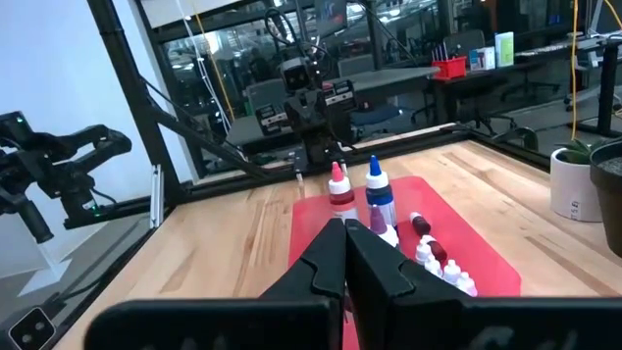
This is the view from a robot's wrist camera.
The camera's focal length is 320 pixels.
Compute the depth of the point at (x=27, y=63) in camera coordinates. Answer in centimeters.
220.5 centimeters
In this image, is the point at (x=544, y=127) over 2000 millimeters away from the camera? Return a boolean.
True
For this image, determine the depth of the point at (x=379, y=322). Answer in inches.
2.7 inches
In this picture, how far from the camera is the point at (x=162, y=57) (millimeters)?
3210 millimeters
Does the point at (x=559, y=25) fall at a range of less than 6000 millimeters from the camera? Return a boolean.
True
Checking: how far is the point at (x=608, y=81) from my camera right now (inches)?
87.4 inches
